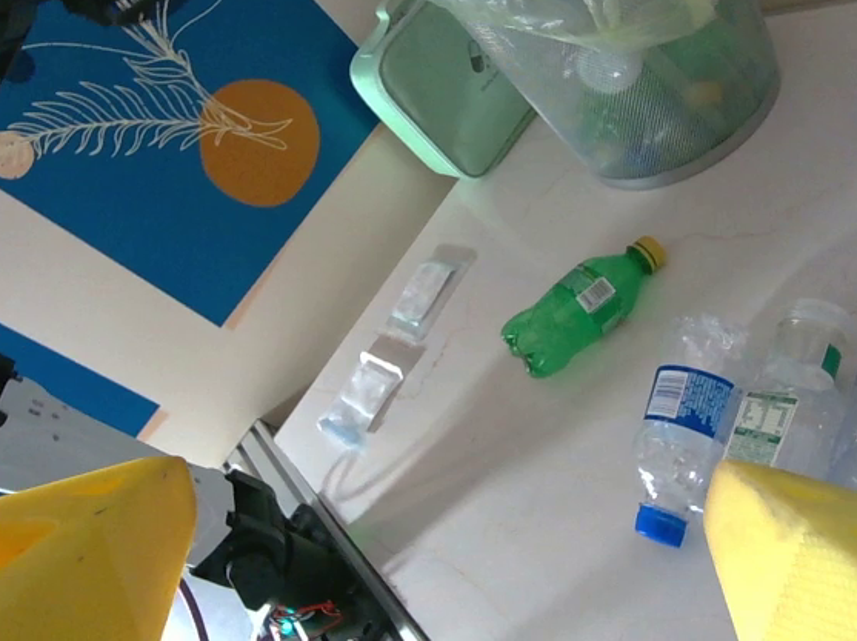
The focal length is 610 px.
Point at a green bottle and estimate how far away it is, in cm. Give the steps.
Location: (576, 311)
Opposite edges: (566, 275), (610, 329)
Size in the image = sqrt((610 - 566)**2 + (329 - 275)**2) = 70 px
Physical size ~ 5.9 cm
Distance = focal length * physical size / size in the image = 610 * 5.9 / 70 = 51.4 cm
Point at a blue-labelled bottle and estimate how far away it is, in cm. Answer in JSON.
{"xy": [680, 426], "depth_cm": 39.2}
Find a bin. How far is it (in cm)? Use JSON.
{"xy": [630, 57], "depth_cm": 50.0}
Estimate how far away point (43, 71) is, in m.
0.643
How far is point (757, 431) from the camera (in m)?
0.353
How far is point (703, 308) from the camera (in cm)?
49.5
